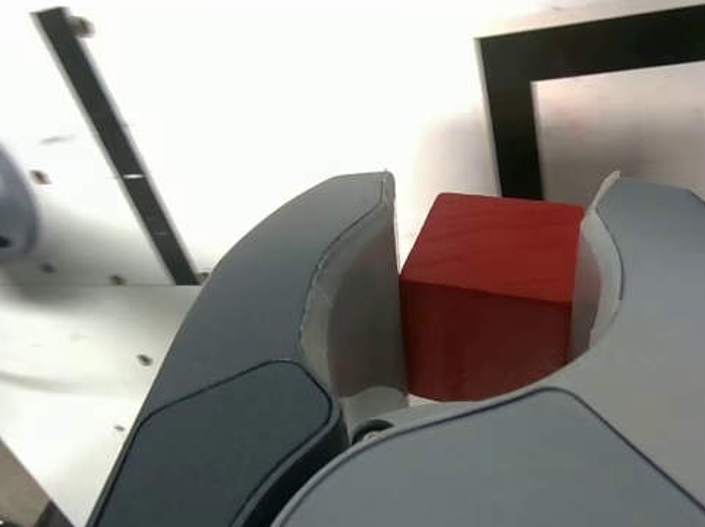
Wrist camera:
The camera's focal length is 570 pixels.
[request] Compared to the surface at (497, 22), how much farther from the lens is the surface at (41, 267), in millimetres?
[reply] 172 millimetres
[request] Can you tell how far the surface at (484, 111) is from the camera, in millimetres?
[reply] 210 millimetres
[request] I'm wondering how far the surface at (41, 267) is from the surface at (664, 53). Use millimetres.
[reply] 353 millimetres
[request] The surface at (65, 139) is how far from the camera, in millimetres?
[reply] 292 millimetres
